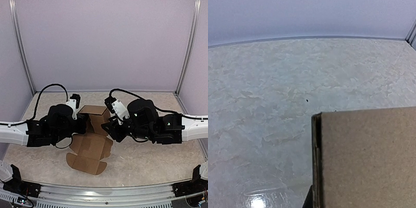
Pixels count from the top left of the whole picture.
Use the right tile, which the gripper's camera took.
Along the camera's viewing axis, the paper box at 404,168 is 5.1 cm out.
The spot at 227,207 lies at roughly 23.2 cm from the camera.
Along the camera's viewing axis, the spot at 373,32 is 66.6 cm out.
